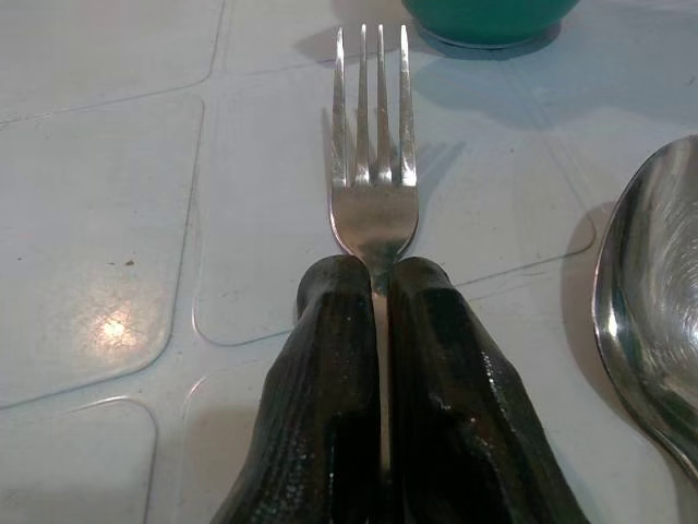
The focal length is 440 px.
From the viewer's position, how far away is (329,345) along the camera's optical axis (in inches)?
2.58

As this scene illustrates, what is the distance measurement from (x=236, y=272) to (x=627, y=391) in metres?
0.092

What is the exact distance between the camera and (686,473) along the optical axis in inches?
3.15

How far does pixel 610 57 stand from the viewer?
16.4cm

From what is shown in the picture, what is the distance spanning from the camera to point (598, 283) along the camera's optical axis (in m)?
0.097

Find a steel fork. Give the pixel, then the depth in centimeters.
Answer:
(374, 205), 12.8 centimeters

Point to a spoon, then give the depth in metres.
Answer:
(653, 295), 0.093 metres

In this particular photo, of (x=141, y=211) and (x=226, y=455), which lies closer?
(x=226, y=455)

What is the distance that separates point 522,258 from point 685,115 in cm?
8.4

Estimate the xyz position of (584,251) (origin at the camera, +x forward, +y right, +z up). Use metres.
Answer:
(0.113, 0.061, 0.001)

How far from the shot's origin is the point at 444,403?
0.198ft

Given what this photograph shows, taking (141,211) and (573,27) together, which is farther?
(573,27)

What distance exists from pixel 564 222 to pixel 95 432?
123 millimetres

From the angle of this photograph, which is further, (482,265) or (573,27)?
(573,27)

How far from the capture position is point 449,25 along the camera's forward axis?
157mm

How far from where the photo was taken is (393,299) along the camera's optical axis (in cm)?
9.3

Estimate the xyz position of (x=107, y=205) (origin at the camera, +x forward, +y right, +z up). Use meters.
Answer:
(0.130, -0.071, 0.015)

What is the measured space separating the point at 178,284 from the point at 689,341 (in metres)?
0.115

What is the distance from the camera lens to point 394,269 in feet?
0.331
